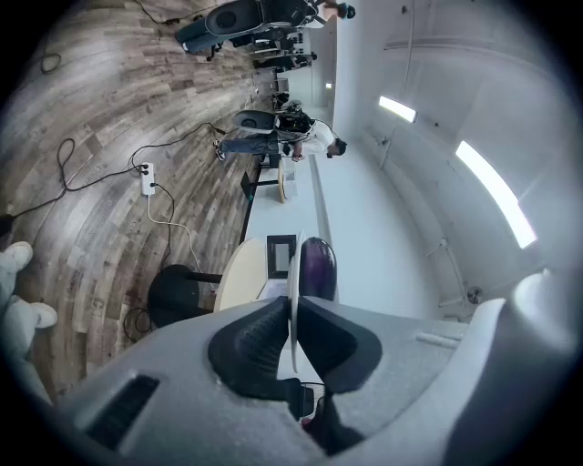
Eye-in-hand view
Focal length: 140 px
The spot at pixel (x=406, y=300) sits 1.410 m from the camera.
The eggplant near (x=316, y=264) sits 0.131 m from the camera.
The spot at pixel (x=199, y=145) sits 1.189 m from the camera.
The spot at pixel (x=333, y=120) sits 3.471 m from the camera.
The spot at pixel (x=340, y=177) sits 2.838 m from the camera.
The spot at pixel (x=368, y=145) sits 3.401 m from the camera.
